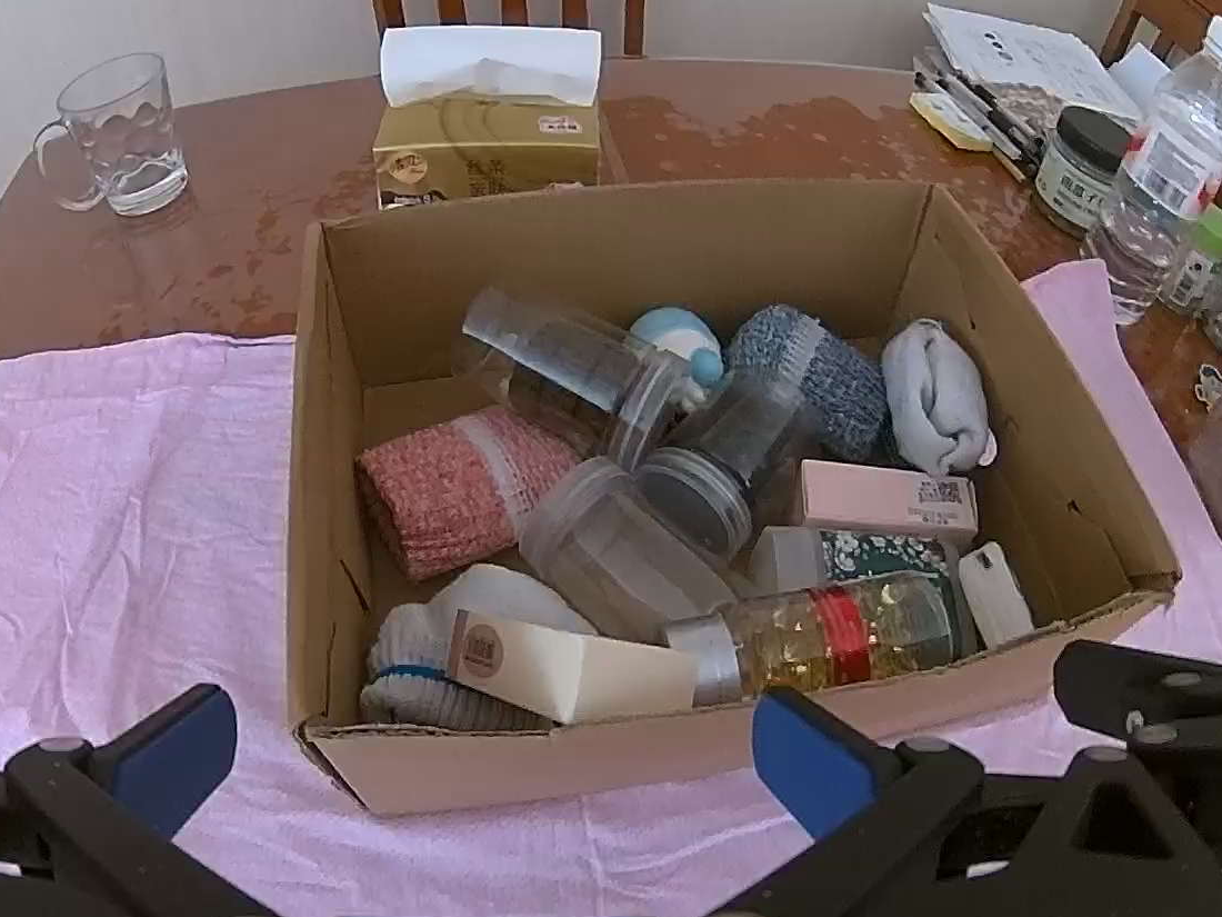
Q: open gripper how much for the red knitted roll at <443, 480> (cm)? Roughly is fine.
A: 6 cm
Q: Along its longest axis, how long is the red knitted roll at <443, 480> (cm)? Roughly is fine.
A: 9 cm
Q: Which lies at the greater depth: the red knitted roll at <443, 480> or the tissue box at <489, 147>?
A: The tissue box
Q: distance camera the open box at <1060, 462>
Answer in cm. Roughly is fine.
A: 28 cm
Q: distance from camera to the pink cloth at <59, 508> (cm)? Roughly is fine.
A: 37 cm
